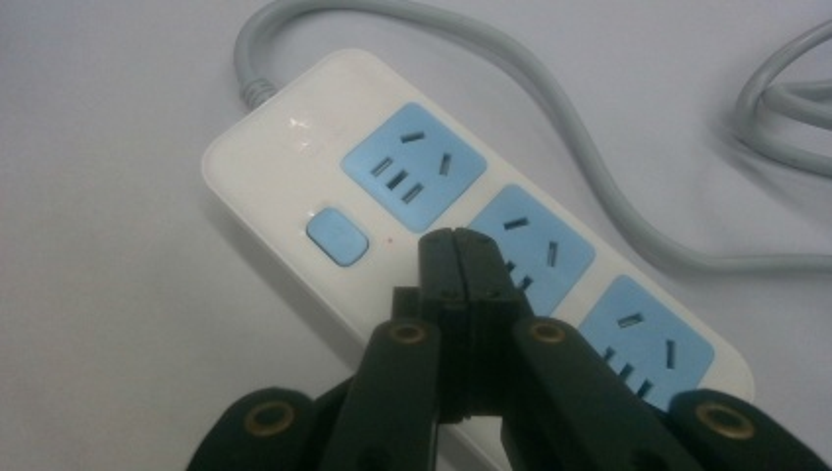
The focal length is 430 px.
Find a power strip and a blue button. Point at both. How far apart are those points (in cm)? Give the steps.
Power strip: pixel (348, 171), depth ≈ 12.9 cm
Blue button: pixel (338, 238), depth ≈ 12.2 cm
Gap across the image ≈ 2.0 cm
Depth gap = 12.9 − 12.2 = 0.7 cm
Straight-line distance = √(gap across the image² + depth gap²) = √(2.0² + 0.7²) = 2.1 cm
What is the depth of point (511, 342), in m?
0.073
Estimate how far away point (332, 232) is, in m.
0.122
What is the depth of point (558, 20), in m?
0.193
